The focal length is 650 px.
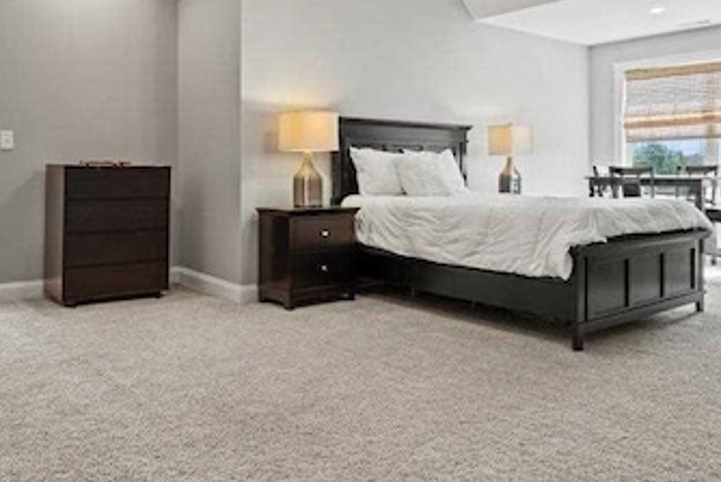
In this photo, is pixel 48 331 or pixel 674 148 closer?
pixel 48 331

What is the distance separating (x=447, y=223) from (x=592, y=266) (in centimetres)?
94

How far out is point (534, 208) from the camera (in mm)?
3796

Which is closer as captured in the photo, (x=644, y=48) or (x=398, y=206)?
(x=398, y=206)

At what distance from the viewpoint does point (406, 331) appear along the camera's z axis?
3.90 metres

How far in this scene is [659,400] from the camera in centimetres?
282

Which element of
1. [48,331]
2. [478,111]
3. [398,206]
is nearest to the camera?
[48,331]

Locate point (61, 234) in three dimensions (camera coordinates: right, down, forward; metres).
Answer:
(-2.05, -0.05, 4.32)

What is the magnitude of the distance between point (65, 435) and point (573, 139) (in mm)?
6806

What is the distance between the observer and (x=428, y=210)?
4.34 metres

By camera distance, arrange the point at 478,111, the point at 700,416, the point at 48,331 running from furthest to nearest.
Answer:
the point at 478,111
the point at 48,331
the point at 700,416

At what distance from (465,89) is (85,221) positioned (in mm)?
3796

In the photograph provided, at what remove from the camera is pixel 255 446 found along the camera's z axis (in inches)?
90.1

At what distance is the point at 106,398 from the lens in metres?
2.70

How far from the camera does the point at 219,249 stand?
4.86m

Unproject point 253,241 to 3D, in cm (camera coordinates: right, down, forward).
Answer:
(-79, -1, 471)

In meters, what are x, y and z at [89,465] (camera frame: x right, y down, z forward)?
(-0.87, 0.71, 2.11)

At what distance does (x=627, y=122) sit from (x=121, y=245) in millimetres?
6007

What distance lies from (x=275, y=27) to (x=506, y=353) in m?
2.84

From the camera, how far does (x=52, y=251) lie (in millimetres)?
4555

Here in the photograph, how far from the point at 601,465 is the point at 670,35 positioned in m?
6.43

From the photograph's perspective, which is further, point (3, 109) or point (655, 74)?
point (655, 74)

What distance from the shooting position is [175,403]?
2.67 metres
